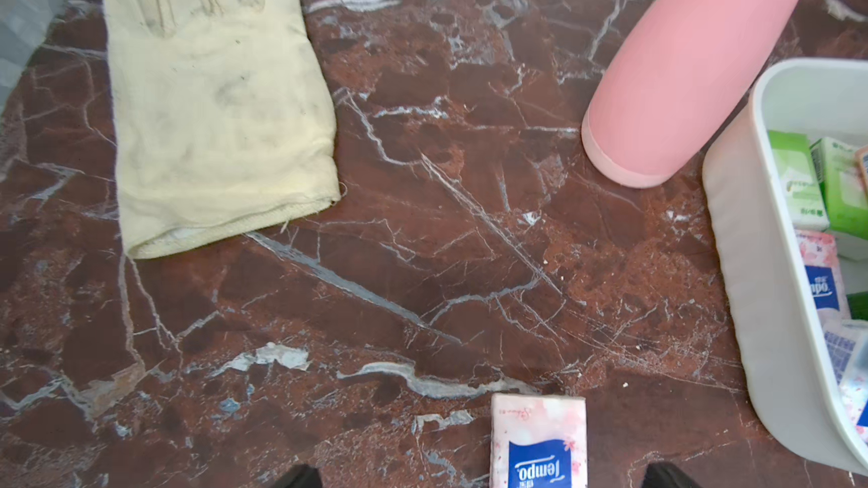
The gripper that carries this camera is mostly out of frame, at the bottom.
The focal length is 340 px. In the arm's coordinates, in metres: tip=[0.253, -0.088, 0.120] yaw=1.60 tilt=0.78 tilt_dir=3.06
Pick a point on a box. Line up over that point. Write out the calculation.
Box: pixel (853, 225)
Where the gripper would land: (461, 439)
Gap right in the picture ≈ 0.264 m
Gap up in the picture ≈ 0.125 m
Picture right, in the arm's axes = (cos(yaw), sin(yaw)) = (cos(1.60), sin(1.60)) = (-0.029, 1.000)
Picture up, in the arm's axes = (-sin(yaw), cos(yaw)) = (-1.000, -0.029)
Move = gap right × picture right + gap up × picture up = 0.264 × (-0.029, 1.000) + 0.125 × (-1.000, -0.029) = (-0.133, 0.260) m
Target = tip + move = (0.253, -0.088) + (-0.133, 0.260) = (0.120, 0.172) m
Distance to move = √((-0.133)² + 0.260²) = 0.292 m
Already lined up (within 0.02 m)? 0.292 ≥ 0.02, so no
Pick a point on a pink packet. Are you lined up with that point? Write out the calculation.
Pink packet: pixel (538, 447)
Where the gripper would land: (461, 439)
Gap right in the picture ≈ 0.039 m
Gap up in the picture ≈ -0.002 m
Picture right, in the arm's axes = (cos(yaw), sin(yaw)) = (cos(1.60), sin(1.60)) = (-0.029, 1.000)
Picture up, in the arm's axes = (-sin(yaw), cos(yaw)) = (-1.000, -0.029)
Move = gap right × picture right + gap up × picture up = 0.039 × (-0.029, 1.000) + (-0.002) × (-1.000, -0.029) = (0.001, 0.039) m
Target = tip + move = (0.253, -0.088) + (0.001, 0.039) = (0.254, -0.049) m
Distance to move = √(0.001² + 0.039²) = 0.039 m
Lined up (within 0.02 m)? 0.039 ≥ 0.02, so no
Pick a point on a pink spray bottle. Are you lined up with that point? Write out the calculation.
Pink spray bottle: pixel (679, 76)
Where the gripper would land: (461, 439)
Gap right in the picture ≈ 0.111 m
Gap up in the picture ≈ 0.175 m
Picture right, in the arm's axes = (cos(yaw), sin(yaw)) = (cos(1.60), sin(1.60)) = (-0.029, 1.000)
Picture up, in the arm's axes = (-sin(yaw), cos(yaw)) = (-1.000, -0.029)
Move = gap right × picture right + gap up × picture up = 0.111 × (-0.029, 1.000) + 0.175 × (-1.000, -0.029) = (-0.178, 0.106) m
Target = tip + move = (0.253, -0.088) + (-0.178, 0.106) = (0.075, 0.018) m
Distance to move = √((-0.178)² + 0.106²) = 0.207 m
Lined up (within 0.02 m)? 0.207 ≥ 0.02, so no
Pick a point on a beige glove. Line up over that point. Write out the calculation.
Beige glove: pixel (223, 101)
Where the gripper would land: (461, 439)
Gap right in the picture ≈ -0.171 m
Gap up in the picture ≈ 0.210 m
Picture right, in the arm's axes = (cos(yaw), sin(yaw)) = (cos(1.60), sin(1.60)) = (-0.029, 1.000)
Picture up, in the arm's axes = (-sin(yaw), cos(yaw)) = (-1.000, -0.029)
Move = gap right × picture right + gap up × picture up = -0.171 × (-0.029, 1.000) + 0.210 × (-1.000, -0.029) = (-0.205, -0.177) m
Target = tip + move = (0.253, -0.088) + (-0.205, -0.177) = (0.048, -0.265) m
Distance to move = √((-0.205)² + (-0.177)²) = 0.271 m
Already lined up (within 0.02 m)? 0.271 ≥ 0.02, so no
